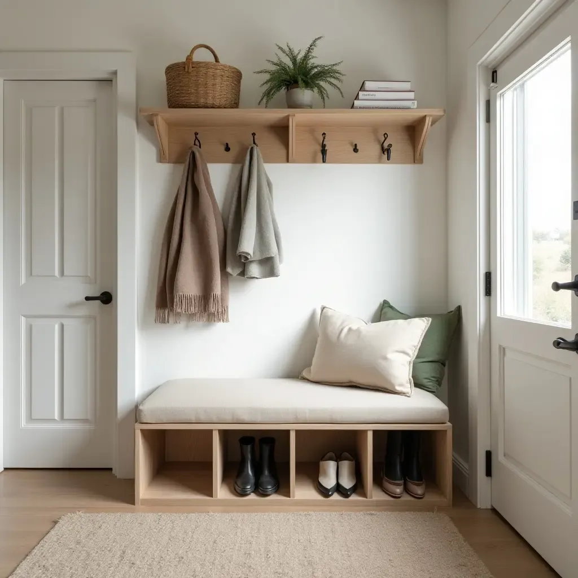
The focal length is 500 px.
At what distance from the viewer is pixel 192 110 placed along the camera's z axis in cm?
216

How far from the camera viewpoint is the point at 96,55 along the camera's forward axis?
7.63 feet

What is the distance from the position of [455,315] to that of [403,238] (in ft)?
1.48

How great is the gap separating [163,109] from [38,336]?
126 cm

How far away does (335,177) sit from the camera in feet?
7.89

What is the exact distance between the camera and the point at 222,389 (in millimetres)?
2143

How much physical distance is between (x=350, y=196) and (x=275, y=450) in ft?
4.26

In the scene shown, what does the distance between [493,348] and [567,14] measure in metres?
1.17

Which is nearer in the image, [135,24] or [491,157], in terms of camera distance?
[491,157]

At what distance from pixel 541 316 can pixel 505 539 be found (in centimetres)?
81

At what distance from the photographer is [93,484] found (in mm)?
2268

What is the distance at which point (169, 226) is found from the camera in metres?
2.33

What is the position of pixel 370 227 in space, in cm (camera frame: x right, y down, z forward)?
(40, -30, 242)

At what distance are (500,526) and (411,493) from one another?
1.14ft

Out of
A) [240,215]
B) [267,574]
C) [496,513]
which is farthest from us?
[240,215]

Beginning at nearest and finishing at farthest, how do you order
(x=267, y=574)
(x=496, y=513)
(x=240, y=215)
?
(x=267, y=574) → (x=496, y=513) → (x=240, y=215)

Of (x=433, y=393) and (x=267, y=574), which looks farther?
(x=433, y=393)

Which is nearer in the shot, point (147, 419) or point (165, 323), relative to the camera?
point (147, 419)

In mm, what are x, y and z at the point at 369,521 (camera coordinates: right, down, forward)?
(309, 887, 1894)

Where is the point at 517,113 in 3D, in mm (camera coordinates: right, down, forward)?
(862, -660, 1867)

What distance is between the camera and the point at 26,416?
2.46m

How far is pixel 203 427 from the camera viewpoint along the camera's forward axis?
6.55 ft

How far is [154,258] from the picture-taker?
7.86 ft
